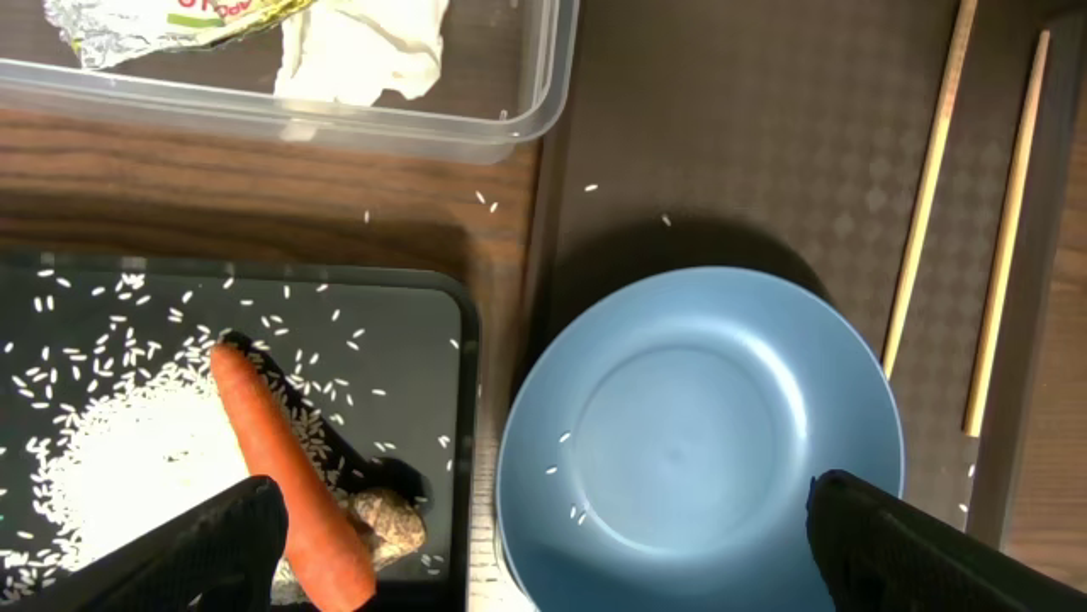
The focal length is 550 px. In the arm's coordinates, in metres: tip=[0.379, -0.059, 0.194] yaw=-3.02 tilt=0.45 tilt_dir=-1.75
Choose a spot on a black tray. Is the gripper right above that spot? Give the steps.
Black tray: at (413, 308)
Where the gripper would land: (491, 359)
Offset right in the picture ~ -0.040 m
Offset up in the picture ~ 0.027 m
Picture right, in the arm's axes = (cos(yaw), sin(yaw)) = (cos(-3.02), sin(-3.02)) = (-0.993, -0.121)
Picture up, in the arm's axes = (-sin(yaw), cos(yaw)) = (0.121, -0.993)
Move = offset right * picture right + offset up * picture up = -0.040 * (-0.993, -0.121) + 0.027 * (0.121, -0.993) = (0.043, -0.022) m
Target = tip + move = (0.379, -0.059) + (0.043, -0.022) = (0.422, -0.081) m
Length of the move = sqrt(0.043**2 + (-0.022)**2) = 0.048 m
Lined up (within 0.02 m)? 0.048 >= 0.02, so no
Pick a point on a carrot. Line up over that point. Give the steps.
Carrot: at (326, 549)
Where the gripper would land: (491, 359)
Offset right in the picture ~ -0.074 m
Offset up in the picture ~ -0.078 m
Picture right, in the arm's axes = (cos(yaw), sin(yaw)) = (cos(-3.02), sin(-3.02)) = (-0.993, -0.121)
Picture up, in the arm's axes = (-sin(yaw), cos(yaw)) = (0.121, -0.993)
Move = offset right * picture right + offset up * picture up = -0.074 * (-0.993, -0.121) + (-0.078) * (0.121, -0.993) = (0.064, 0.086) m
Target = tip + move = (0.379, -0.059) + (0.064, 0.086) = (0.443, 0.027) m
Length of the move = sqrt(0.064**2 + 0.086**2) = 0.107 m
Lined up to begin with (within 0.02 m)? 0.107 >= 0.02, so no
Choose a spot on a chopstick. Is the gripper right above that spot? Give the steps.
Chopstick: at (1025, 138)
Where the gripper would land: (491, 359)
Offset right in the picture ~ 0.315 m
Offset up in the picture ~ 0.131 m
Picture right, in the arm's axes = (cos(yaw), sin(yaw)) = (cos(-3.02), sin(-3.02)) = (-0.993, -0.121)
Picture up, in the arm's axes = (-sin(yaw), cos(yaw)) = (0.121, -0.993)
Move = offset right * picture right + offset up * picture up = 0.315 * (-0.993, -0.121) + 0.131 * (0.121, -0.993) = (-0.297, -0.168) m
Target = tip + move = (0.379, -0.059) + (-0.297, -0.168) = (0.082, -0.227) m
Length of the move = sqrt((-0.297)**2 + (-0.168)**2) = 0.341 m
Lined up (within 0.02 m)? 0.341 >= 0.02, so no
